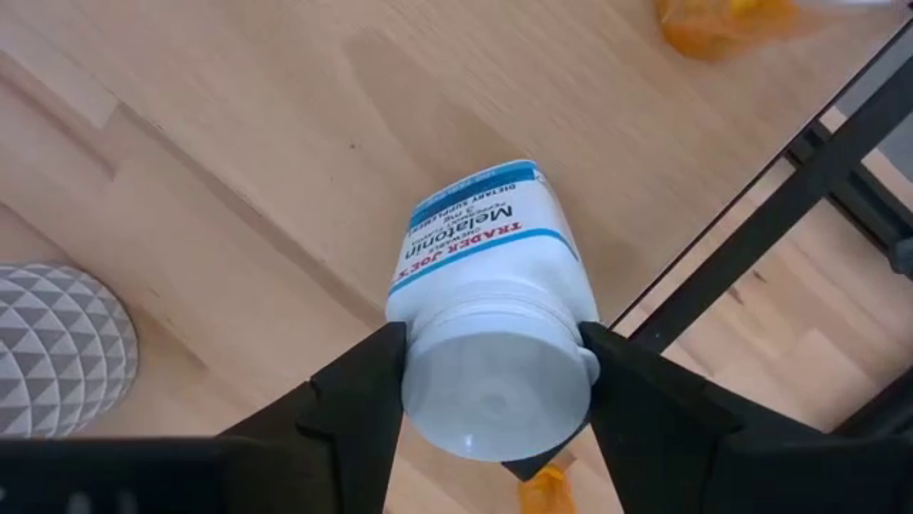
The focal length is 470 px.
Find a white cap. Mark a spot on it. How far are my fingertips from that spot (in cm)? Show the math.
Where the fingertips would meet: at (497, 339), depth ≈ 10.9 cm
White cap: at (495, 380), depth ≈ 9.0 cm
Forward = object depth - fingertip depth = 9.0 - 10.9 = -1.9 cm
Right of the fingertips ≈ -0.2 cm
Down from the fingertips ≈ 0.5 cm
Total distance = √(forward² + right² + down²) = √((-1.9)² + (-0.2)² + 0.5²) = 2.0 cm
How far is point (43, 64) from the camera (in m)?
0.320
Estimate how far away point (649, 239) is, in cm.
17.0
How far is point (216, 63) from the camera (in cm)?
16.8
